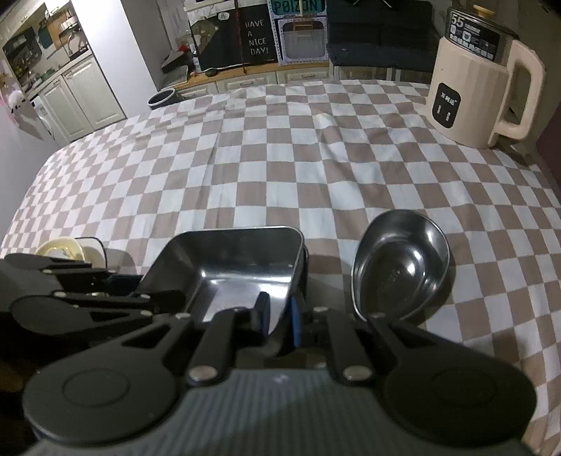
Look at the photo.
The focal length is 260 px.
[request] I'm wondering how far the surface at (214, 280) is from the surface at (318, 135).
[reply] ~26.1 centimeters
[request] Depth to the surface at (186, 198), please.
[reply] ~33.5 centimeters
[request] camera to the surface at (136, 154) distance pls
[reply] ~42.0 centimeters
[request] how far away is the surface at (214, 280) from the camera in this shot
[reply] ~23.7 centimeters
